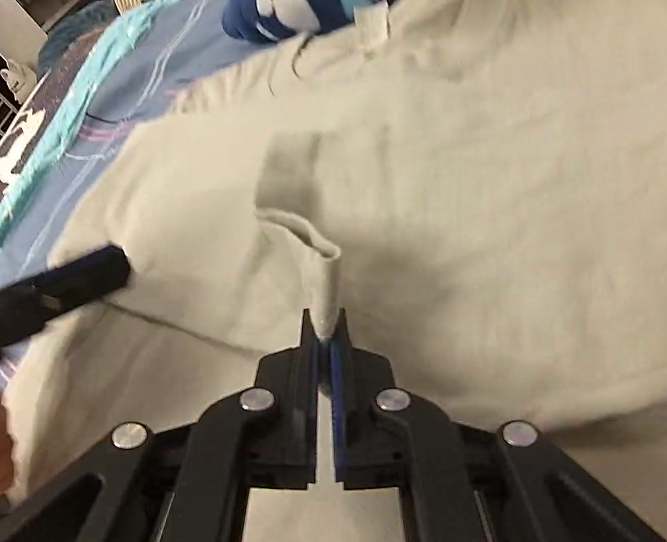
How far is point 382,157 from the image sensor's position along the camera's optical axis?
0.552 ft

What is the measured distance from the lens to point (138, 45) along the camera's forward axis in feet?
1.804

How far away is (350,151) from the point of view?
0.175 meters

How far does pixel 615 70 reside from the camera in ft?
0.408

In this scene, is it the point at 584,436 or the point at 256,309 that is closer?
the point at 584,436

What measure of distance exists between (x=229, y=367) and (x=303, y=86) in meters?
0.171

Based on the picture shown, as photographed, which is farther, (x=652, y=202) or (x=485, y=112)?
(x=485, y=112)

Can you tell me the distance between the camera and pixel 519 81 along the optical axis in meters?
0.150

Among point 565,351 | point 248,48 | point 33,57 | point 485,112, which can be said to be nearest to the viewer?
point 565,351

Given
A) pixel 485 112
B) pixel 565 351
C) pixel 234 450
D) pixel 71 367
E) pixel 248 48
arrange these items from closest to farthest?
pixel 234 450 → pixel 565 351 → pixel 485 112 → pixel 71 367 → pixel 248 48

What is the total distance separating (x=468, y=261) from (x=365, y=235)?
4.1 centimetres

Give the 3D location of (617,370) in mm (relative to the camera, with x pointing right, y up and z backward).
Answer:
(76, -30, -89)

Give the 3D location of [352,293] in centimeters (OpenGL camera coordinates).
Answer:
(0.7, -0.8, -14.3)

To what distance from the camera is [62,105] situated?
59.4 centimetres

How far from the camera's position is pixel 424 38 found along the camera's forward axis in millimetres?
188

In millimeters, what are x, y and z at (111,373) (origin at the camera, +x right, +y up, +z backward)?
(-110, -55, -179)

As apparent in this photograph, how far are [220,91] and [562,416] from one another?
312 millimetres

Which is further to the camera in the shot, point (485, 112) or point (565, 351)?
point (485, 112)

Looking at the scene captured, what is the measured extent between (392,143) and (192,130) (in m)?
0.173

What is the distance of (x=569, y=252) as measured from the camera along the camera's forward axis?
0.367ft

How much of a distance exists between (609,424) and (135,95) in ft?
2.141

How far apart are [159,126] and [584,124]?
1.015 feet

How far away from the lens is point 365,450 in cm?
7.5
